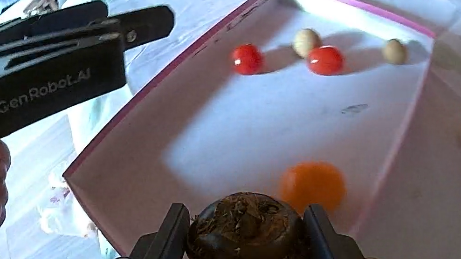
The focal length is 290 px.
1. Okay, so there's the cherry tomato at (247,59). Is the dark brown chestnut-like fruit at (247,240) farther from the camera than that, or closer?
closer
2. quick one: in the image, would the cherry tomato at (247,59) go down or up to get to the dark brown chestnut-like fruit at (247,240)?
down
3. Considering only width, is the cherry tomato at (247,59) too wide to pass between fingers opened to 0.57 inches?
Yes.
